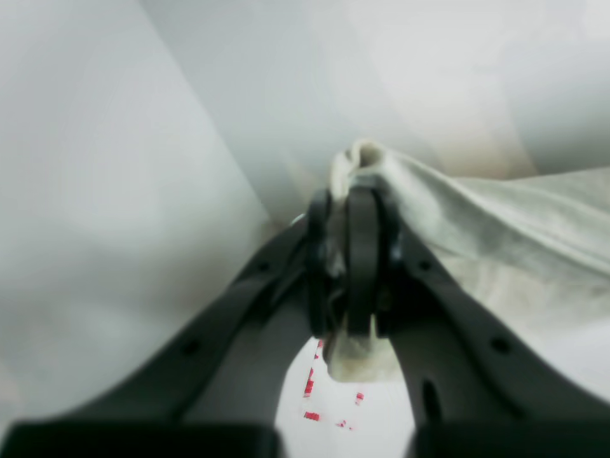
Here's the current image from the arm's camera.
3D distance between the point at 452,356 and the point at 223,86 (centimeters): 52.0
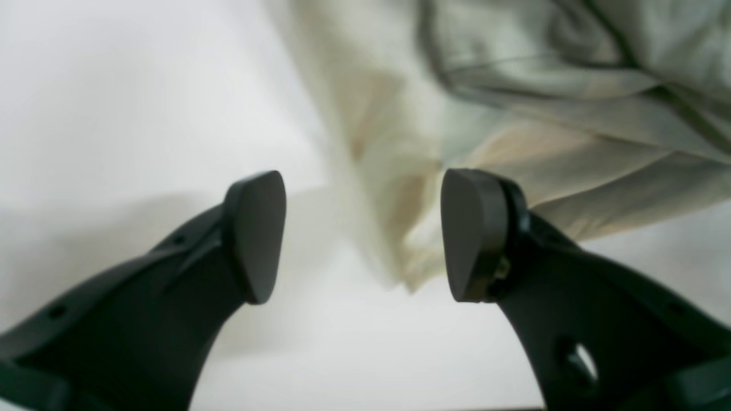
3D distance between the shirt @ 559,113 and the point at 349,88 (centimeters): 10.1
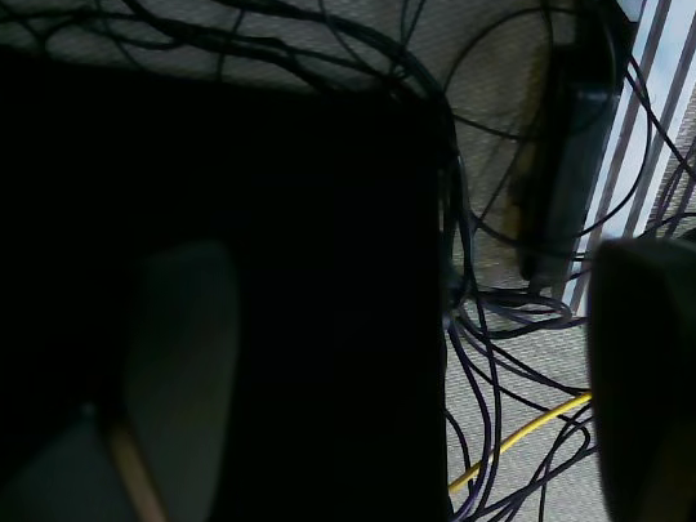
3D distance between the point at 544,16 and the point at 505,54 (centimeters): 4.5
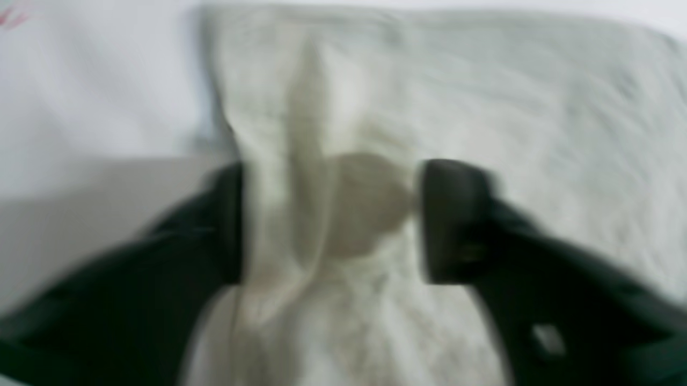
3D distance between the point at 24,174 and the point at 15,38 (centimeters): 4.8
